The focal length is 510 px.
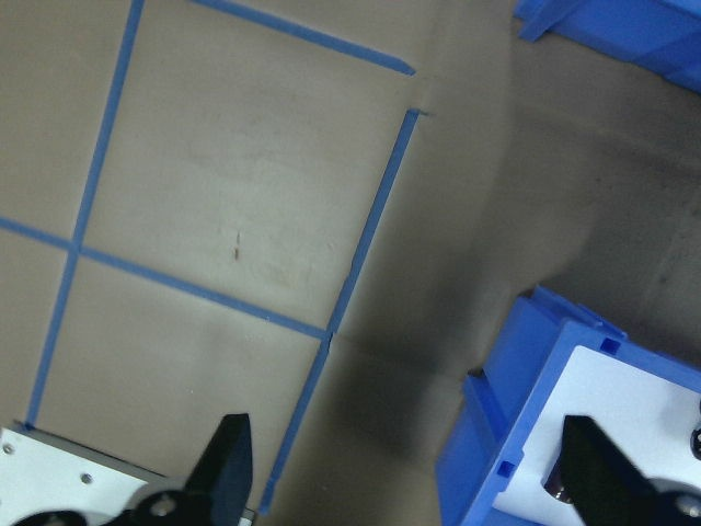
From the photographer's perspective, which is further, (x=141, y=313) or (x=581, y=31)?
(x=141, y=313)

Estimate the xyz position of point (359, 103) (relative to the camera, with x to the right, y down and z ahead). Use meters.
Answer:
(0.004, -0.130, 0.411)

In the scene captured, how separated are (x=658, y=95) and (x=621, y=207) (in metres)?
0.09

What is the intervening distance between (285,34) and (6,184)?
0.28 metres

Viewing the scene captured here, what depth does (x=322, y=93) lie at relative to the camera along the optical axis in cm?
41.2

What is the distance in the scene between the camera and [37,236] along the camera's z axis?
44.8 cm

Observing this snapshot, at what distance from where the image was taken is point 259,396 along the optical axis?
1.504 ft

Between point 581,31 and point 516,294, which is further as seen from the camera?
point 516,294

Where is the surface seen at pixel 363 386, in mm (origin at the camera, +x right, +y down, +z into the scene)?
(7, 109, 450)

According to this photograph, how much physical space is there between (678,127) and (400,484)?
381 millimetres

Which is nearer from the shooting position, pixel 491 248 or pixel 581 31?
pixel 581 31

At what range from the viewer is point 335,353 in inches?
17.60

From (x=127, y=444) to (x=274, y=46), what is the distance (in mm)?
382

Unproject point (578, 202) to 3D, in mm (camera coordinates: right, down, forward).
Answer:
(182, -50, 412)

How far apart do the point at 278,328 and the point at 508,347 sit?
0.639 feet

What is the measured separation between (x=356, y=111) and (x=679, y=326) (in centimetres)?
32.3

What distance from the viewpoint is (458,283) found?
0.43 meters

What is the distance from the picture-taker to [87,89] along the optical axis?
42.4cm

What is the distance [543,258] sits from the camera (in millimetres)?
421

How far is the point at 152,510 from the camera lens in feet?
0.32

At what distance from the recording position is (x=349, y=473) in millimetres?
465
